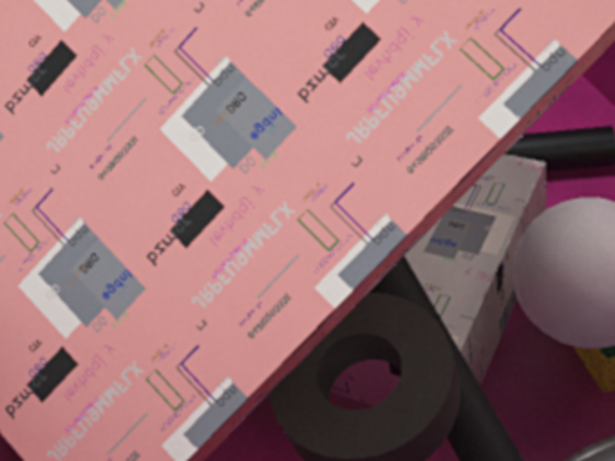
Question: How much extra distance from the camera does the spot at (588, 165) have compared with the ball at (590, 272)? Roughly is fine. Don't use digits.
Answer: seven inches

Question: Tell me the distance between the camera and the spot at (299, 167). Roughly is fine. Don't use digits.
Answer: twelve inches

Question: Give me the direct distance from the ball at (590, 272) to the box at (205, 76). Roughly is fine. Don't use digits.
Answer: eight inches

Question: How much farther away does the spot at (552, 181) sit than the spot at (523, 241)? Roughly is fine. Don't use digits.
Answer: six inches

